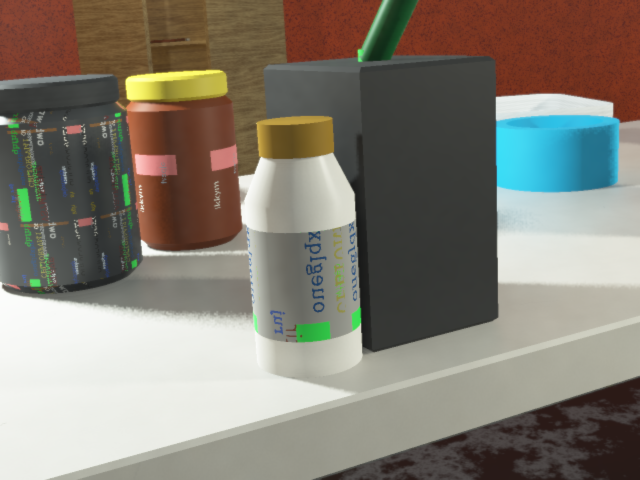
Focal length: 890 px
Input: Jaw opening for the bottle? Tell me briefly.
Output: It measures about 43 mm.
Input: What's the physical length of the bottle? Tell me briefly.
Output: Best guess, 103 mm.
Input: Looking at this photo, what's the depth of the roll of tape? Tell me briefly.
Output: 677 mm or so.
Input: checking depth order, the bottle or the jar at 184,159 nearer the camera? Tell me briefly.
Output: Should be the bottle.
